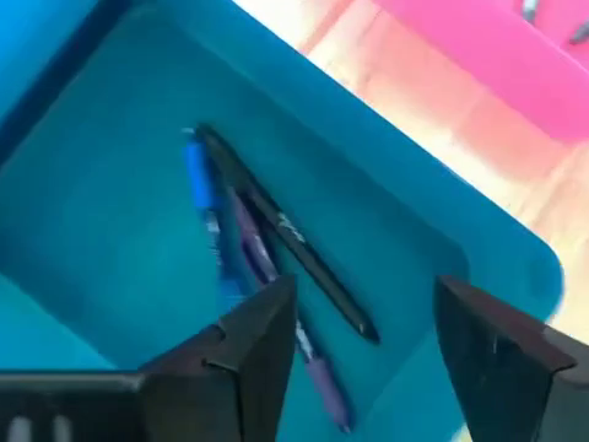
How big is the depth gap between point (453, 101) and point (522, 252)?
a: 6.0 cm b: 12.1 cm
a
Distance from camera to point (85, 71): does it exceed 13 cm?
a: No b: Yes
b
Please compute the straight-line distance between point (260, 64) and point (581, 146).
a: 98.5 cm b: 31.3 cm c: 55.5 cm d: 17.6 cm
d
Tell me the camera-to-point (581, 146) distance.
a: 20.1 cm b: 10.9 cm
a
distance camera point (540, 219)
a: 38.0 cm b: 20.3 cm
b
